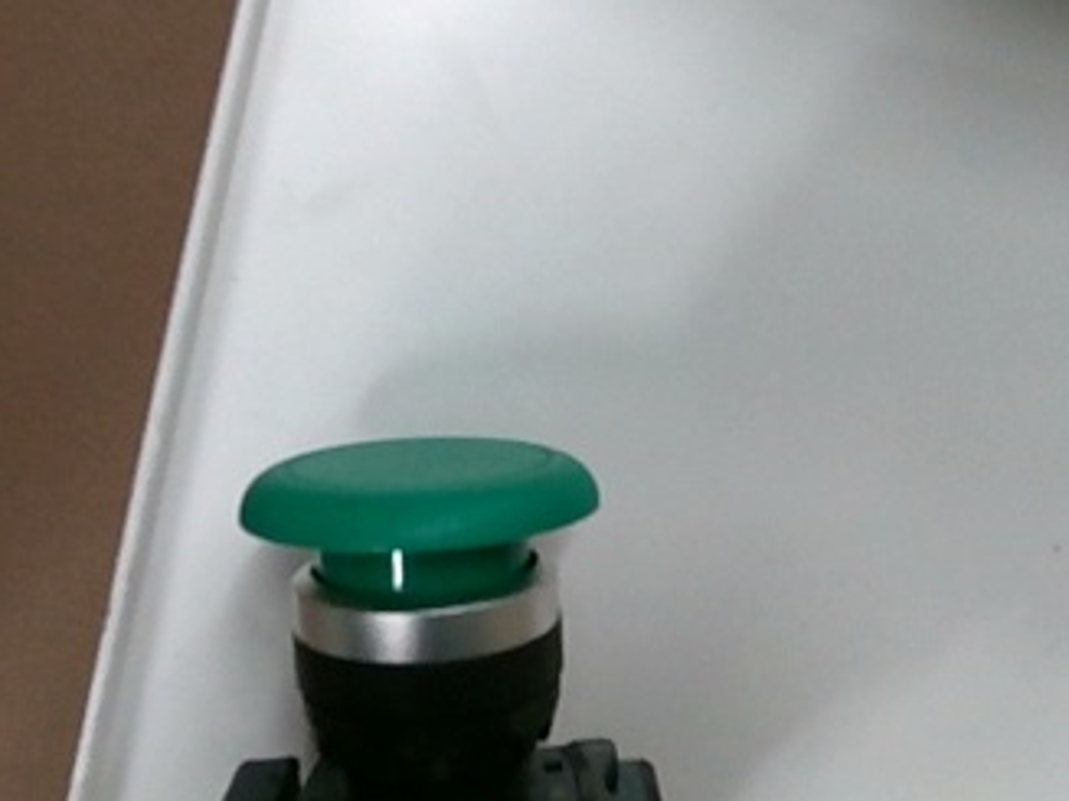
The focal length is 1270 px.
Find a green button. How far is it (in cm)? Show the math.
Pixel: (416, 501)
Edges: (243, 523), (570, 523)
Span in pixels = 570 − 243 = 327 px
Physical span ≈ 3.4 cm
Depth = focal length × physical span ÷ span in pixels = 1270 × 3.4 ÷ 327 = 13.2 cm
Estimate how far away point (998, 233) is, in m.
0.176
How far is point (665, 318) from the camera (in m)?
0.173
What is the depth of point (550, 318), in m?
0.171
